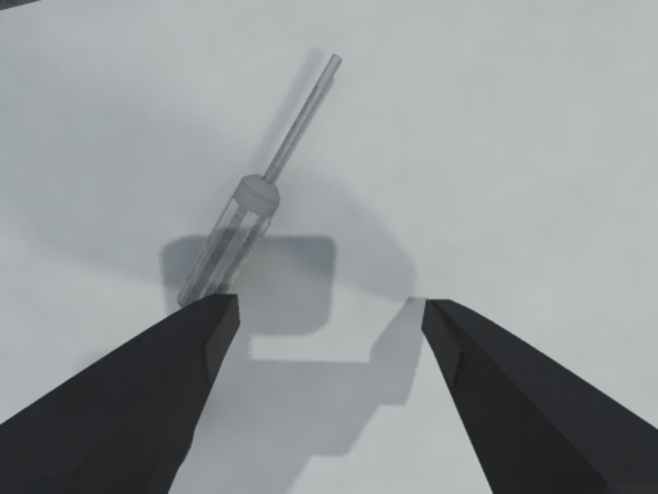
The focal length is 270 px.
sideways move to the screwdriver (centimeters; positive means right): -3
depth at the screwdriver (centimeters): 9
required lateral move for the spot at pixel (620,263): right
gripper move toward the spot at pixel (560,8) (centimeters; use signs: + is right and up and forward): 7, 10, 1
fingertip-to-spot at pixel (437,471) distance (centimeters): 13
